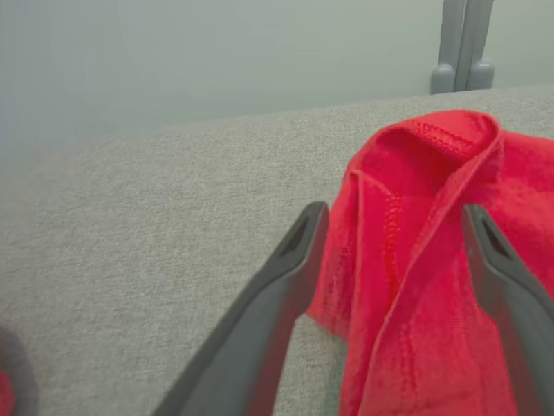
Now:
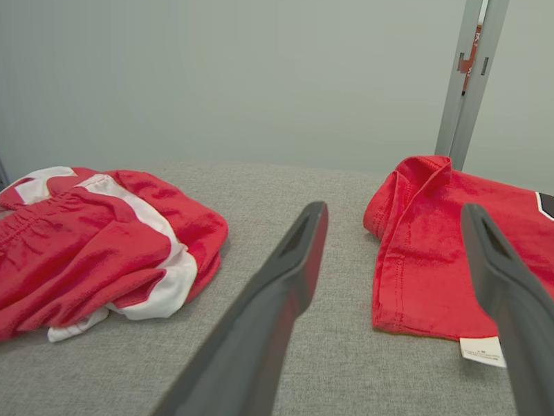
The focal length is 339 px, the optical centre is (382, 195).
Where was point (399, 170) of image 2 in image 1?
[364, 166]
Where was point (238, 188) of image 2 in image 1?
[85, 219]
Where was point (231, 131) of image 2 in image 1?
[142, 62]
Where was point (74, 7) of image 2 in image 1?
out of view
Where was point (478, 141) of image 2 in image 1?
[504, 6]
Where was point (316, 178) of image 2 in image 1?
[232, 159]
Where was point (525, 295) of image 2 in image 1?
on the gripper
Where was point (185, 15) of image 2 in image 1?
out of view
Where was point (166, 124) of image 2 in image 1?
[54, 72]
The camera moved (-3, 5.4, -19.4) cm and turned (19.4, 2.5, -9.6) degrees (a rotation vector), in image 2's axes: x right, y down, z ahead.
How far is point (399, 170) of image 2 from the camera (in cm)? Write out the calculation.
Match in image 1: (364, 166)
Lens distortion: small
Corrected for the turn = (364, 166) rotated by (-19.4, -2.5, 9.6) degrees = (344, 278)
Shift in y = 278 - 170 = 108 px
Pixels from centre = 278 - 195 = 83 px
Depth = (focal length * move down - pixels from centre * move ahead) / shift = (339 * 5.4 - 83 * (-19.4)) / 108 = (1830.6 - (-1610.2)) / 108 = 3440.8 / 108 = 31.9 cm
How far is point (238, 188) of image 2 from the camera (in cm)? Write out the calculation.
Match in image 1: (85, 219)
Lens distortion: too large to triangulate
Depth by eye ≈ 36.7 cm
